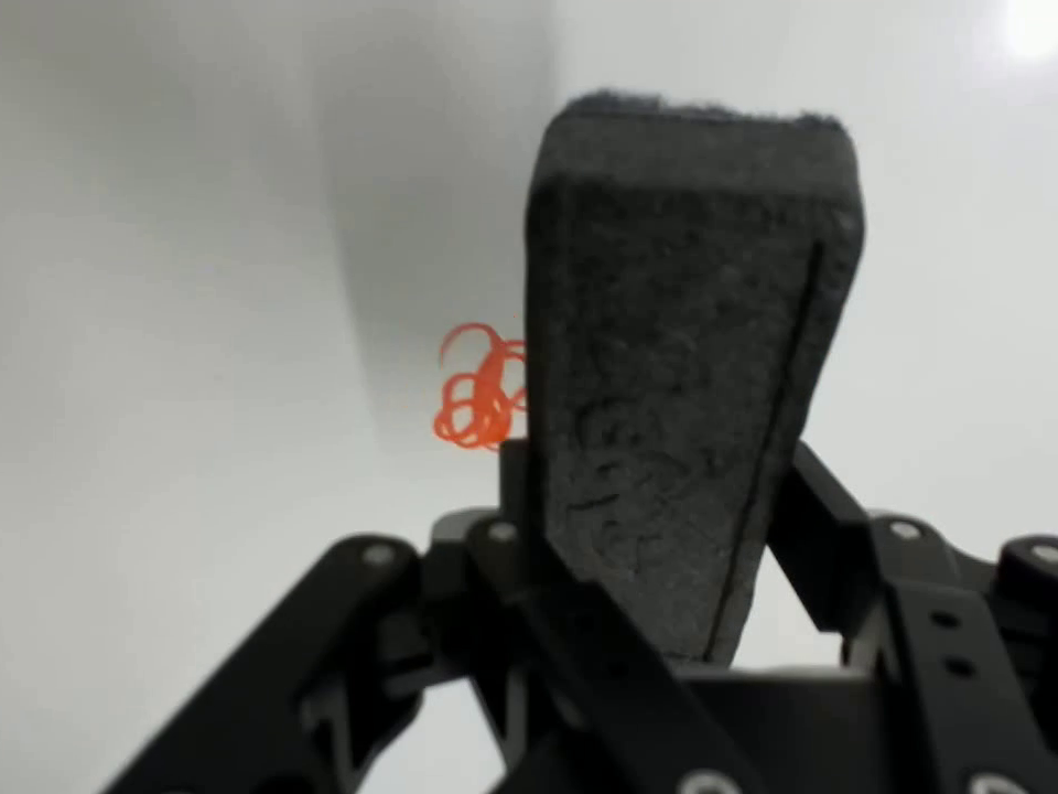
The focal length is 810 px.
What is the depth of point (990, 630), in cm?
9.4
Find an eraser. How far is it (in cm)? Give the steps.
Position in the image: (671, 364)
Opposite edges: (527, 365), (811, 398)
Apparent size = √((811 − 527)² + (398 − 365)²) = 286 px
True size ≈ 4.8 cm
Depth = focal length × true size / apparent size = 810 × 4.8 / 286 = 13.6 cm
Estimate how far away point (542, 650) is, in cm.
9.1
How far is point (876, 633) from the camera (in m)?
0.104
